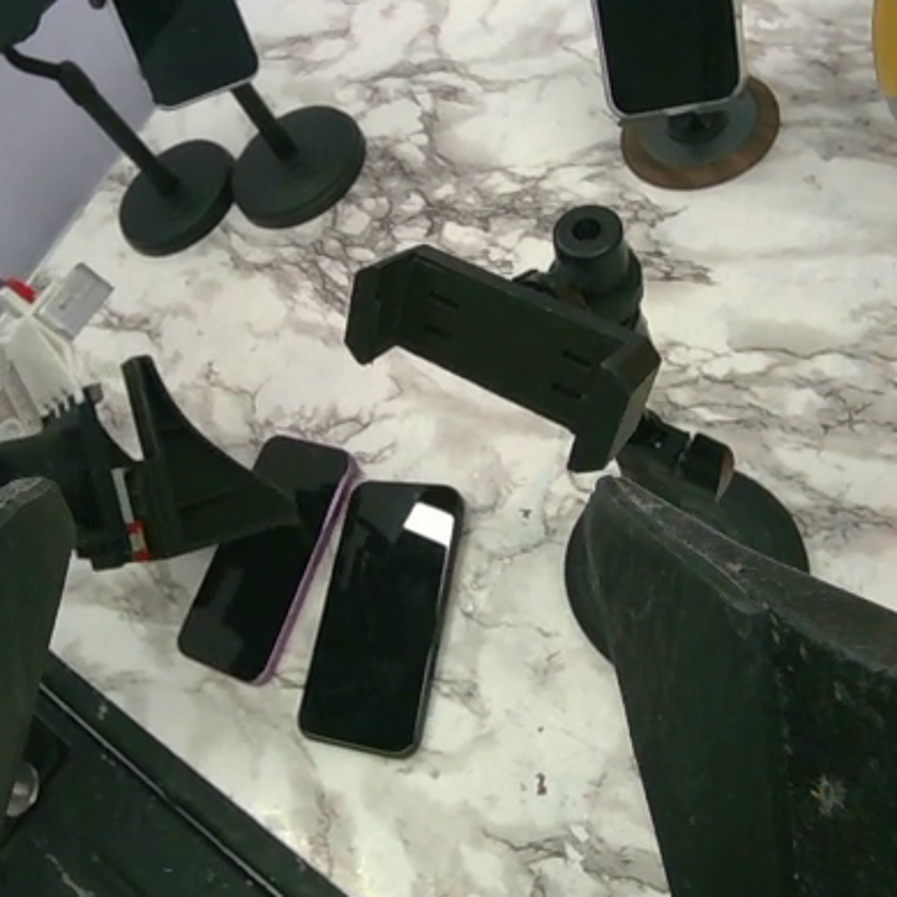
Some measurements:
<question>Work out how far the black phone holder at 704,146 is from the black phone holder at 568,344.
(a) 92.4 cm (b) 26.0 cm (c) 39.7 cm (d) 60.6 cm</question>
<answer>c</answer>
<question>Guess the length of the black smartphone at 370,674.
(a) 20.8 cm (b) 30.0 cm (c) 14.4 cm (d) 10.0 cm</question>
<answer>c</answer>
